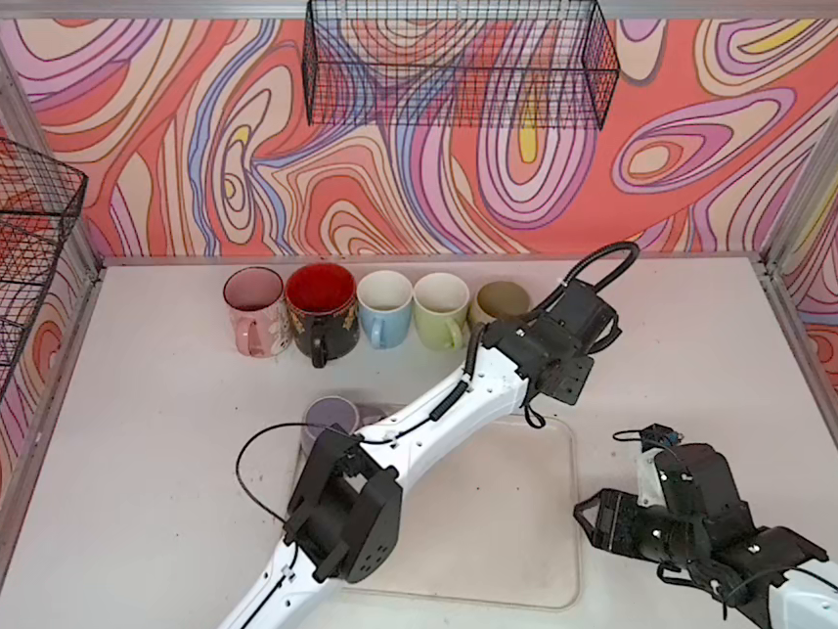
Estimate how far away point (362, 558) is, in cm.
63.3
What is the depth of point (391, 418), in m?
0.658
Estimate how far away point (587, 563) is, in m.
0.893
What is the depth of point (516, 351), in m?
0.720
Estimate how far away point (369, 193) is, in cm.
117.1
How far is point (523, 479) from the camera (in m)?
0.964
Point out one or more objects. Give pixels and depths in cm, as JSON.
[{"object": "black skull mug", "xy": [323, 309], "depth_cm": 102.0}, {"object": "pink mug", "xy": [253, 298], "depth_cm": 106.4}, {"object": "beige ceramic teapot", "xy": [487, 299], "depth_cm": 109.2}, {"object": "purple mug", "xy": [330, 411], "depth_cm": 94.0}, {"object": "green mug", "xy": [441, 311], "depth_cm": 102.8}, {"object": "beige plastic tray", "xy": [494, 520], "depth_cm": 91.7}]
